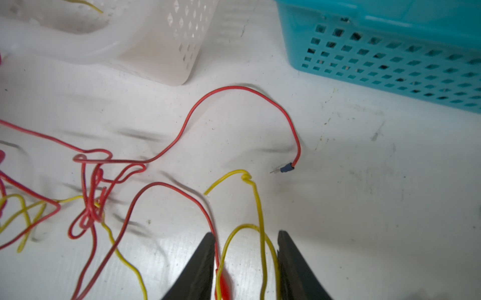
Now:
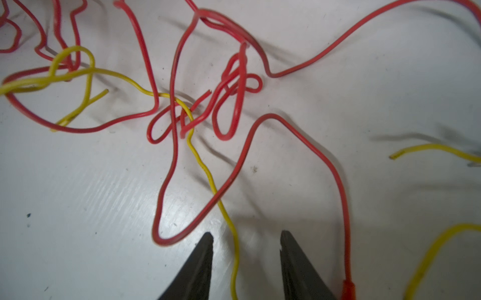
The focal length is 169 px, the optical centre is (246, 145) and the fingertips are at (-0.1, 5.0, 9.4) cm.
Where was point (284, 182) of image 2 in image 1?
[169, 223]
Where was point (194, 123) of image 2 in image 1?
[100, 211]
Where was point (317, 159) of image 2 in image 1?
[186, 199]
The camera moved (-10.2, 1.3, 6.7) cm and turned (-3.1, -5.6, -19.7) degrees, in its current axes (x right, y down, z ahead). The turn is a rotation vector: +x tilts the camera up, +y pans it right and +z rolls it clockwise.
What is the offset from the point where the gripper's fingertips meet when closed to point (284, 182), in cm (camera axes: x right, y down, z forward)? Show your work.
In image 1: (169, 223)
Lens distortion: small
Corrected for the turn = (169, 223) rotated by (3.1, 5.6, 19.7) degrees = (170, 184)
Shift in x = 170 - 284 = -114 px
Pixels from centre = 170 - 246 = -76 px
Depth = (focal length * move right - pixels from centre * move ahead) / shift = (169 * (-10.2) - (-76) * 6.7) / (-114) = (-1723.8 - (-509.2)) / (-114) = -1214.6 / (-114) = 10.7 cm
Right of the camera = (x - centre x) * depth / focal length = (284 - 246) * 10.7 / 169 = 2.4 cm
Down from the camera = (y - centre y) * depth / focal length = (182 - 145) * 10.7 / 169 = 2.3 cm
From the fingertips = (right, down, depth) - fingertips = (2.4, 2.3, 10.7) - (-0.1, 5.0, 9.4) = (2.5, -2.7, 1.3) cm
If I closed now, would that point be between the fingertips? no
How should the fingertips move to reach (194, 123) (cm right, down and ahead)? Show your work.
In image 1: (100, 211)
Lens distortion: small
Corrected for the turn = (100, 211) rotated by (3.1, 5.6, 19.7) degrees = (117, 151)
Shift in x = 117 - 194 = -77 px
Pixels from centre = 117 - 246 = -129 px
Depth = (focal length * move right - pixels from centre * move ahead) / shift = (169 * (-10.2) - (-129) * 6.7) / (-77) = (-1723.8 - (-864.3)) / (-77) = -859.5 / (-77) = 11.2 cm
Right of the camera = (x - centre x) * depth / focal length = (194 - 246) * 11.2 / 169 = -3.4 cm
Down from the camera = (y - centre y) * depth / focal length = (123 - 145) * 11.2 / 169 = -1.5 cm
From the fingertips = (right, down, depth) - fingertips = (-3.4, -1.5, 11.2) - (-0.1, 5.0, 9.4) = (-3.3, -6.5, 1.8) cm
If I closed now, would that point be between the fingertips? no
